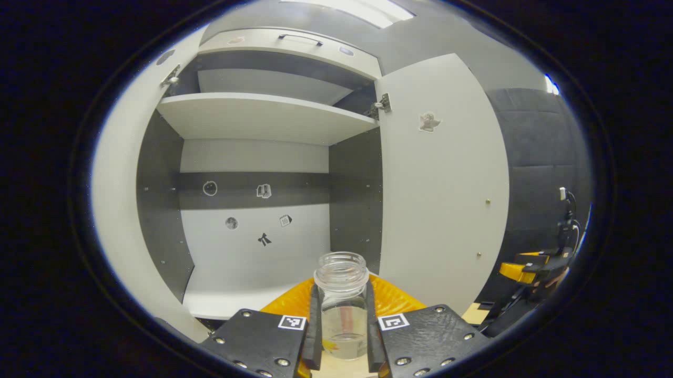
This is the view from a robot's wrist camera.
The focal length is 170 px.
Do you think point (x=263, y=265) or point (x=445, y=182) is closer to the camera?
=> point (x=445, y=182)
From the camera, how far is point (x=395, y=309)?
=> around 75 millimetres
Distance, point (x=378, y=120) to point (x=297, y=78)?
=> around 269 millimetres
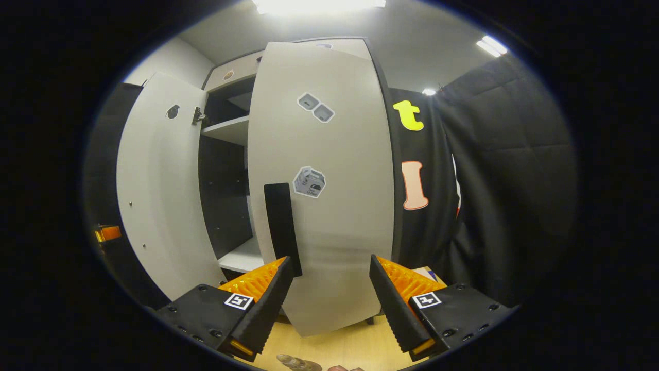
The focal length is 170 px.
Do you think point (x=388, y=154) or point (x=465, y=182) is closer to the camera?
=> point (x=388, y=154)
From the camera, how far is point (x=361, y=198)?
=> around 295 millimetres
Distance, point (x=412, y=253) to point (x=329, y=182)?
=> around 884 millimetres
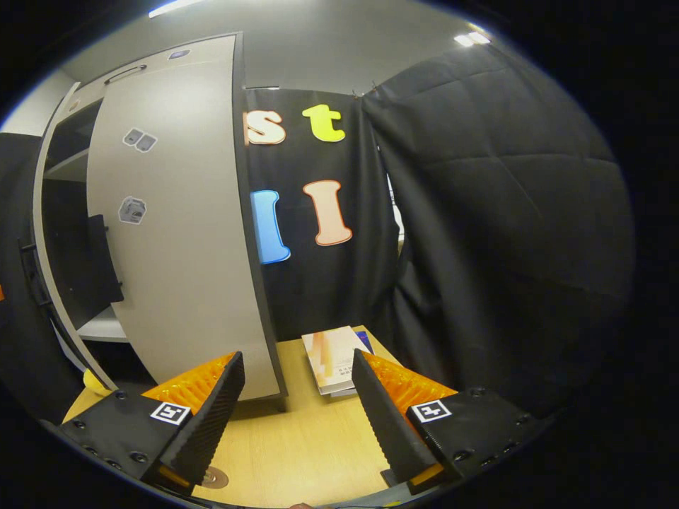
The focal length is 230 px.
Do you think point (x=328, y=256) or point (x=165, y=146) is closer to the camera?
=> point (x=165, y=146)
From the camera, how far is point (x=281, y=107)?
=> around 803 millimetres
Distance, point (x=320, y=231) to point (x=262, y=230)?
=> around 268 millimetres
